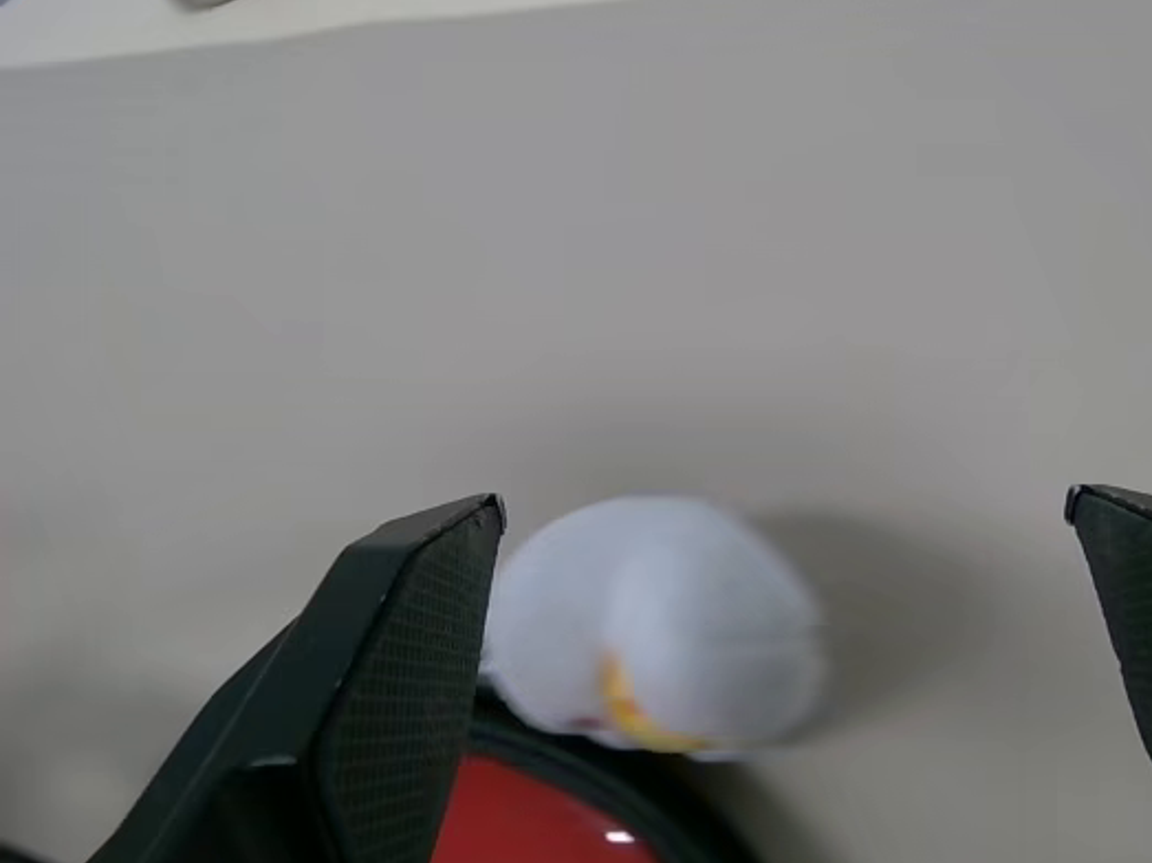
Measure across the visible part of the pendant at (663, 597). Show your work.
True size ≈ 5.1 cm
Edge pixels: (645, 749), (676, 495)
Apparent size = √((676 - 645)² + (749 - 495)²) = 256 px
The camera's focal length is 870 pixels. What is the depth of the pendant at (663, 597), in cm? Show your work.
Depth = focal length × true size / apparent size = 870 × 5.1 / 256 = 17.3 cm
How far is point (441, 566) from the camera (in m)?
0.085
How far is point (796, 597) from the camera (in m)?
0.173
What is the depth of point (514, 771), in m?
0.186
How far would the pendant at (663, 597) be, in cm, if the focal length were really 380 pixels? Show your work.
Depth = focal length × true size / apparent size = 380 × 5.1 / 256 = 7.6 cm
